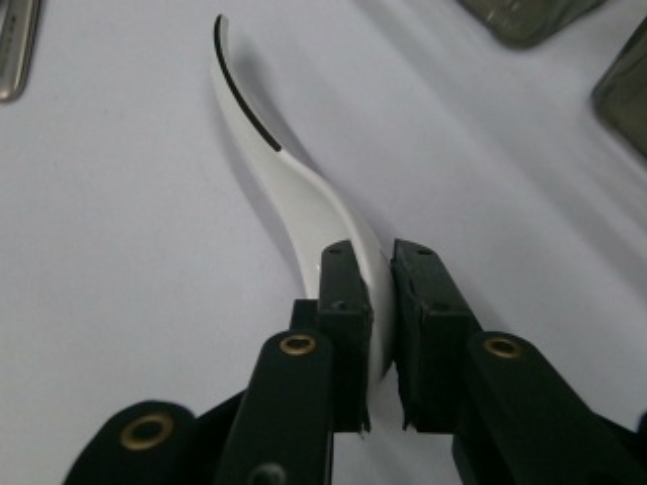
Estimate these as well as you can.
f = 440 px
distance the spot at (19, 148) to the white ceramic spoon at (278, 172)	4.1 inches
distance from camera to the white ceramic spoon at (278, 172)	4.9 inches
distance from camera to the spot at (89, 401)	4.9 inches
the spot at (53, 334) camera depth	5.2 inches
the spot at (579, 118) vs the spot at (354, 215) closest	the spot at (354, 215)
